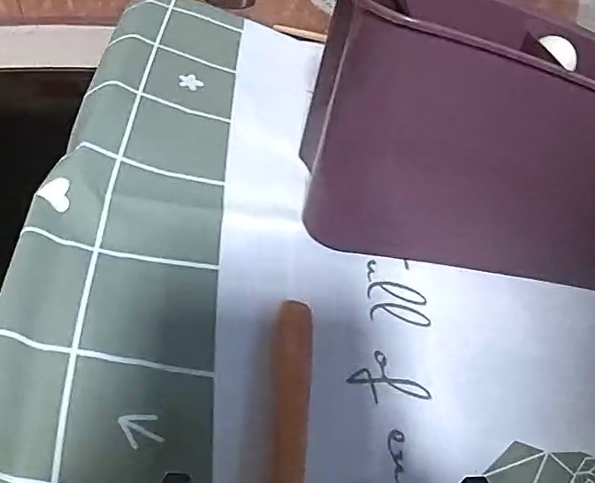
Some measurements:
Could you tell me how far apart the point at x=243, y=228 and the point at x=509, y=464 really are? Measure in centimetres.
approx. 14.5 centimetres
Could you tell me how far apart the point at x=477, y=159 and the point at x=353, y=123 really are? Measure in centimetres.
approx. 5.0 centimetres
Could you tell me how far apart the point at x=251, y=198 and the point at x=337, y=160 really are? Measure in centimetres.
approx. 5.3 centimetres
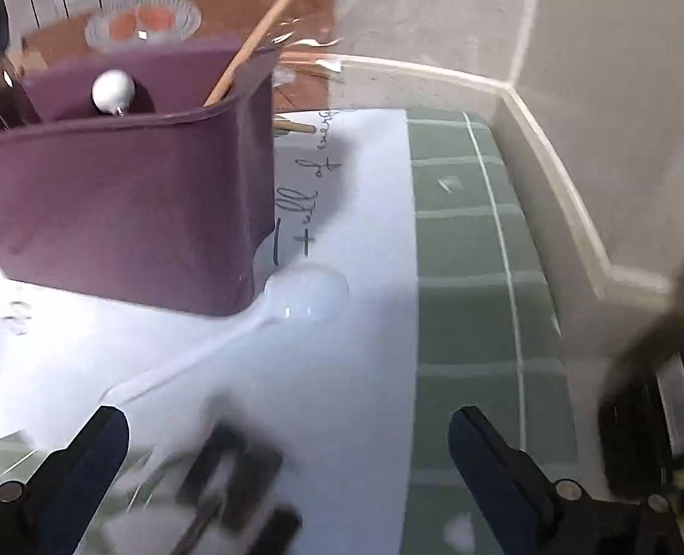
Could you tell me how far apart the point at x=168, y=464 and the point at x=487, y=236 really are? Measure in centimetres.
approx. 19.7 centimetres
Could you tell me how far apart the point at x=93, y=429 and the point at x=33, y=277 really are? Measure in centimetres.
approx. 15.9 centimetres
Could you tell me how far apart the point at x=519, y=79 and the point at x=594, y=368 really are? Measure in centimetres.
approx. 22.2 centimetres
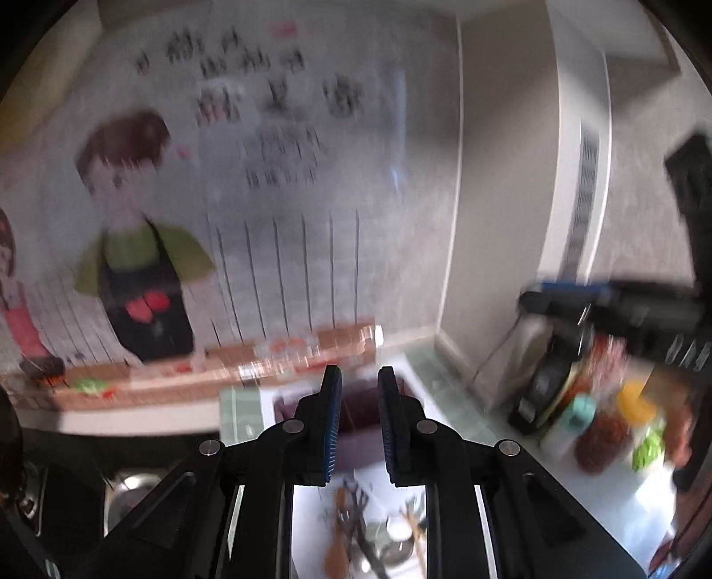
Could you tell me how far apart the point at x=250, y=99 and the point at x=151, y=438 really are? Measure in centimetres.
approx. 57.2 centimetres
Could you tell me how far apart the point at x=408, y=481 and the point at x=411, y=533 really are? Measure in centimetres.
approx. 32.7 centimetres
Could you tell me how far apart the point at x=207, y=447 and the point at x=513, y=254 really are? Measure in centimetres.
approx. 40.8 centimetres
